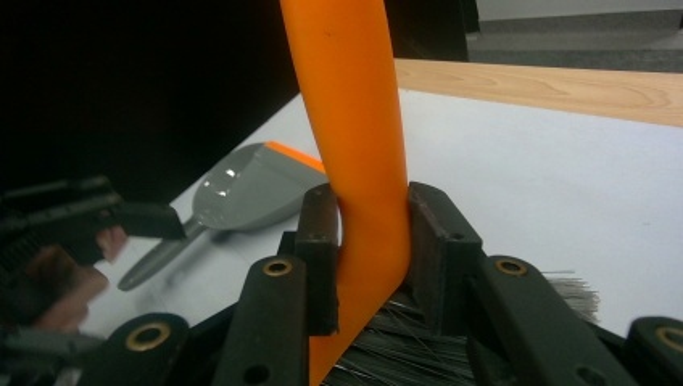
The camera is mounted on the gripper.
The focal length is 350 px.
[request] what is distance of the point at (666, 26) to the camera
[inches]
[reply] 53.9
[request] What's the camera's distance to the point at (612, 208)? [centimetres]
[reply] 24.8
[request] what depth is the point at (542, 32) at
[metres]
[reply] 1.702
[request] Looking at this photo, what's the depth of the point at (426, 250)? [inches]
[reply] 3.4
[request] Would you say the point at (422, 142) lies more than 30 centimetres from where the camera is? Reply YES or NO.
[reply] YES
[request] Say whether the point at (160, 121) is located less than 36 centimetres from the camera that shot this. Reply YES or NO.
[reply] NO
